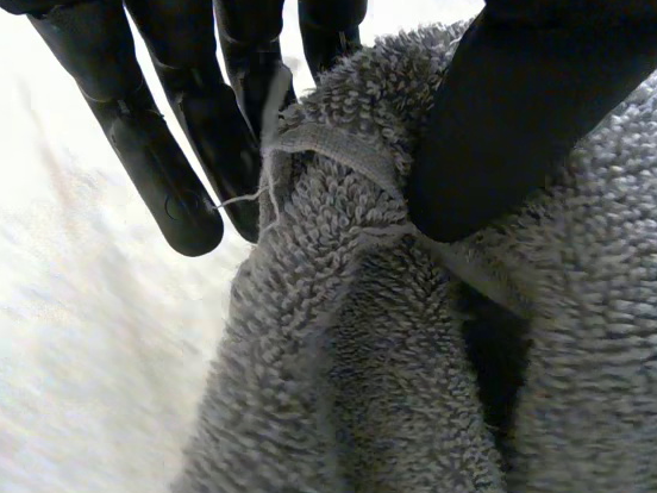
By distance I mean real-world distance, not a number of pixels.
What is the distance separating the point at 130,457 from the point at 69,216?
0.31 m

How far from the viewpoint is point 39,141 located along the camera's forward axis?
0.61m

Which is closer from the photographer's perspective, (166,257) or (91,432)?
(91,432)

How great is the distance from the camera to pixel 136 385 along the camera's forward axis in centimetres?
55.2

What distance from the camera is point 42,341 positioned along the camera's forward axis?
526 millimetres

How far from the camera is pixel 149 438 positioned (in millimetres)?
538

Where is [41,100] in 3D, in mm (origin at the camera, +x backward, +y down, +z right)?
(-628, -201, -395)

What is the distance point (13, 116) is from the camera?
605 millimetres

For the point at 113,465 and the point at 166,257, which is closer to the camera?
the point at 113,465

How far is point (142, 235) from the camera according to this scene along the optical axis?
622 mm

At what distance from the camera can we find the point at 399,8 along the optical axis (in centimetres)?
108.7

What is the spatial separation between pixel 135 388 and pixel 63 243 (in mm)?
202

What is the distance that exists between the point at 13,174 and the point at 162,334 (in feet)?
0.91

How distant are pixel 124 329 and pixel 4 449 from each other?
168 millimetres

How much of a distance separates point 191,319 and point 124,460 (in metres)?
0.18

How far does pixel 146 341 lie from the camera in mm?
576

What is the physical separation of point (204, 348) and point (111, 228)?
20.0cm

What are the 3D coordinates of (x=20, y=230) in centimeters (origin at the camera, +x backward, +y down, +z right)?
(-55.9, -2.0, -37.6)

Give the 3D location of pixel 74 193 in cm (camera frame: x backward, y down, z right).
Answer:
(-60.3, -7.0, -33.3)

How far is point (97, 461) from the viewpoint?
508 millimetres
